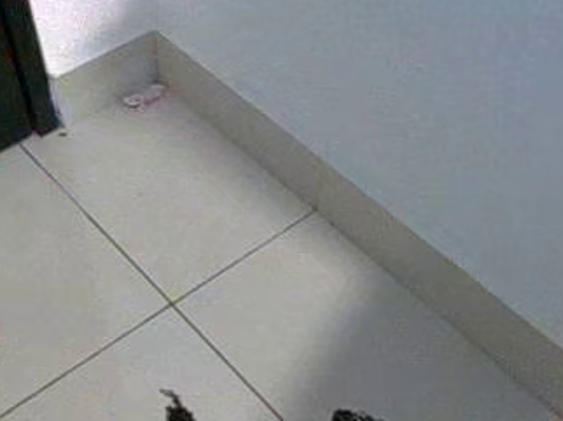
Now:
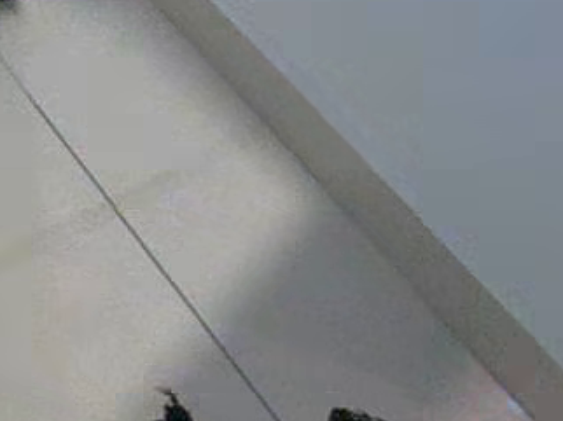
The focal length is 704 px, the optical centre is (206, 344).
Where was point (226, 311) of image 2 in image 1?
[294, 394]
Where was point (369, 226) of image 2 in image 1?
[427, 292]
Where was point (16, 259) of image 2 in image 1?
[84, 366]
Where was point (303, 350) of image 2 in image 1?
out of view
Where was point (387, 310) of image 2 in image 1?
[456, 375]
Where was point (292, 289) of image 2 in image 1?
[357, 364]
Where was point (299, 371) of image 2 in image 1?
out of view
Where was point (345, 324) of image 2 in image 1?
[415, 394]
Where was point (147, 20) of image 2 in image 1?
[185, 123]
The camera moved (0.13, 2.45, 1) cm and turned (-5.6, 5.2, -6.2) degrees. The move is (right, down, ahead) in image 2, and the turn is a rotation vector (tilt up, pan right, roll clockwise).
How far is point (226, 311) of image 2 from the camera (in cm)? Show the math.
Same point in image 1: (294, 394)
Lens distortion: small
Without the rotation = (294, 394) rotated by (5.6, -5.2, 6.2) degrees = (227, 331)
Shift in y = 331 − 311 = 20 px
Pixels from centre = 331 − 344 = -13 px
Depth = (focal length × move down − pixels from centre × move ahead) ÷ shift = (704 × 2.45 − (-13) × 1) ÷ 20 = (1724.8 − (-13)) ÷ 20 = 1737.8 ÷ 20 = 86.9 cm
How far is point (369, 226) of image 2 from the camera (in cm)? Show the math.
Same point in image 1: (427, 292)
Lens distortion: small
Without the rotation = (427, 292) rotated by (5.6, -5.2, 6.2) degrees = (368, 245)
Shift in y = 245 − 226 = 19 px
Pixels from centre = 245 − 344 = -99 px
Depth = (focal length × move down − pixels from centre × move ahead) ÷ shift = (704 × 2.45 − (-99) × 1) ÷ 19 = (1724.8 − (-99)) ÷ 19 = 1823.8 ÷ 19 = 96.0 cm
